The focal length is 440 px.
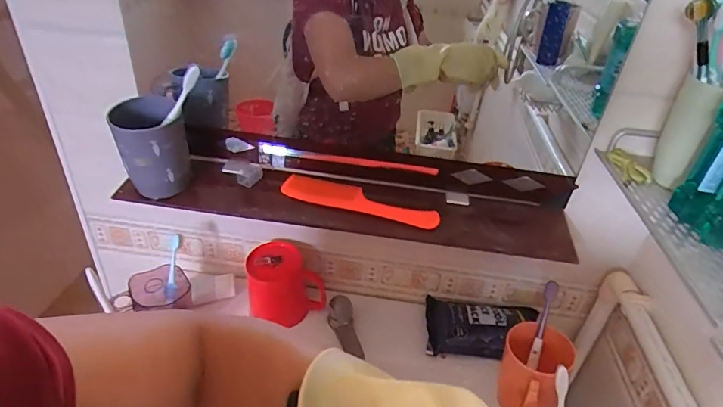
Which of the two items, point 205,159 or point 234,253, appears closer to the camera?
point 205,159

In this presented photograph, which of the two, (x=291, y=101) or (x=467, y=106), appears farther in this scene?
(x=467, y=106)

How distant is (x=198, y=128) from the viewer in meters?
0.630

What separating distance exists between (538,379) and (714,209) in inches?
10.14

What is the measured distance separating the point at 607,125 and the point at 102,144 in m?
0.688

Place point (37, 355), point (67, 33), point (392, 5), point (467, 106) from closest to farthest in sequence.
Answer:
1. point (37, 355)
2. point (67, 33)
3. point (392, 5)
4. point (467, 106)

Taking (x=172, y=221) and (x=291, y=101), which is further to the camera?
(x=291, y=101)

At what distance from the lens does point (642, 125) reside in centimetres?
54.5

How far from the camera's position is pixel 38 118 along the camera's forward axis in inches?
67.72

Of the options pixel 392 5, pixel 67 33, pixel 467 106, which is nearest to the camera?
pixel 67 33

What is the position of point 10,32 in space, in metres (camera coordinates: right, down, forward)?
(-1.143, -0.555, 1.440)

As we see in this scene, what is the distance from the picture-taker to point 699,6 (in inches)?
16.37

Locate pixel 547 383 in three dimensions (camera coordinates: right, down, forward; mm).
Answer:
(216, 209, 514)

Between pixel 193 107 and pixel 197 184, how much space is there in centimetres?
11.0

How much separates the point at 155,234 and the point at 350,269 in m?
0.337

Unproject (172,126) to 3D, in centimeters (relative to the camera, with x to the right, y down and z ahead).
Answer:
(-23.3, -9.4, 54.3)

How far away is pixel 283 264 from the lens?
0.682m

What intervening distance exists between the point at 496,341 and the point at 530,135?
0.881m

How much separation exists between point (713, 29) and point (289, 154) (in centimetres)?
49.8

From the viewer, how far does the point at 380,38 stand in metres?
1.146

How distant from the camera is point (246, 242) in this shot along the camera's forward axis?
0.726 meters

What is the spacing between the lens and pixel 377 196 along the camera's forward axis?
0.635 meters

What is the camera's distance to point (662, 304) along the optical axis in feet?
1.944
